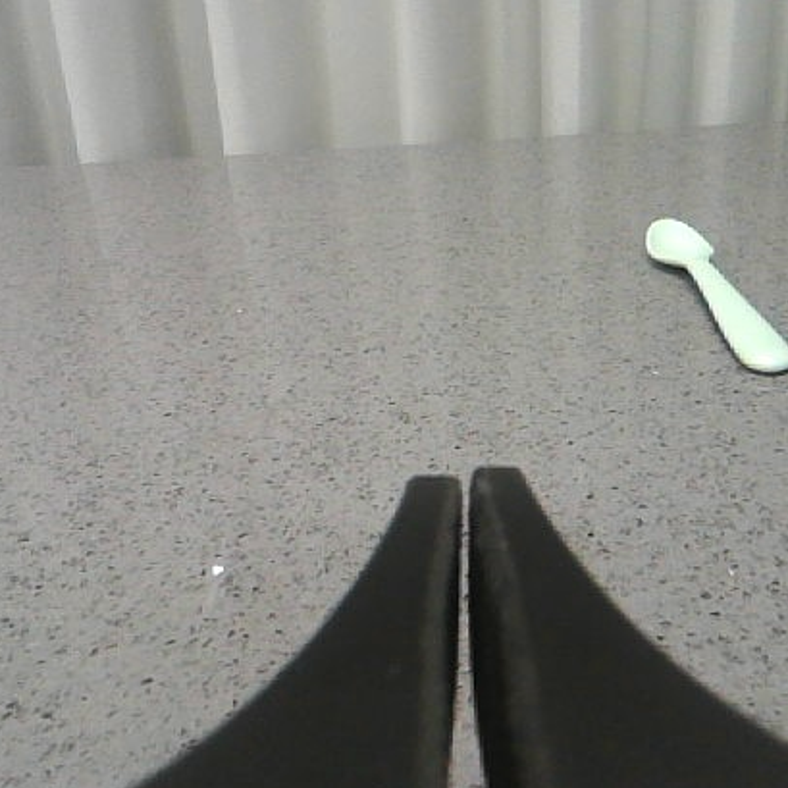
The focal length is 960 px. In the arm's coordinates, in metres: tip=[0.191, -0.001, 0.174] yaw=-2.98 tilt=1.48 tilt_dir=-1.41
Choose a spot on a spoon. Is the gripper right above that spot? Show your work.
Spoon: pixel (675, 243)
Spot straight below the gripper: below the image
Error right in the image ≈ 0.119 m
Error up in the image ≈ 0.367 m
Image right, in the arm's axes = (cos(yaw), sin(yaw)) = (cos(-2.98), sin(-2.98)) = (-0.987, -0.161)
Image up, in the arm's axes = (-sin(yaw), cos(yaw)) = (0.161, -0.987)
Move = error right · image right + error up · image up = 0.119 · (-0.987, -0.161) + 0.367 · (0.161, -0.987) = (-0.058, -0.381) m
Target = tip + move = (0.191, -0.001) + (-0.058, -0.381) = (0.133, -0.382) m
Length of the move = √((-0.058)² + (-0.381)²) = 0.385 m
Lined up (within 0.02 m)? 0.385 ≥ 0.02, so no
